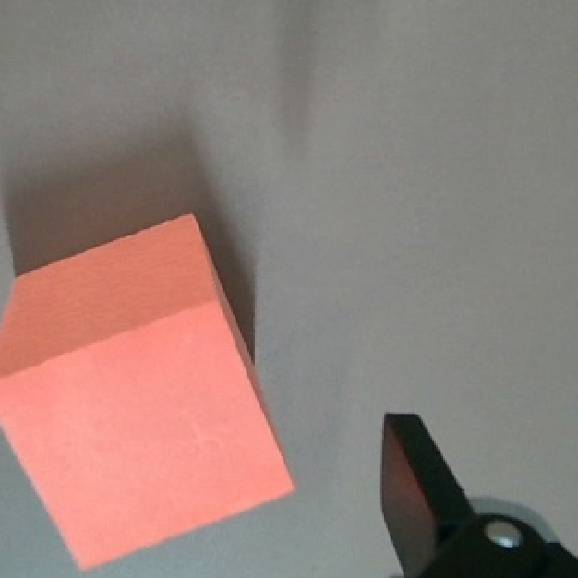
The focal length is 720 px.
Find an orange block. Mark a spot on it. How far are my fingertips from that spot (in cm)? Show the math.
Where the fingertips would meet: at (171, 454), depth ≈ 16.4 cm
Orange block: at (141, 396), depth ≈ 17.2 cm
Forward = object depth - fingertip depth = 17.2 - 16.4 = 0.8 cm
Right of the fingertips ≈ -0.8 cm
Down from the fingertips ≈ -1.1 cm
Distance = sqrt(forward^2 + right^2 + down^2) = sqrt(0.8^2 + (-0.8)^2 + (-1.1)^2) = 1.6 cm
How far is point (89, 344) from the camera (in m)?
0.17
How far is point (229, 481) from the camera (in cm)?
18.3
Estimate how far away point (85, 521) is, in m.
0.18
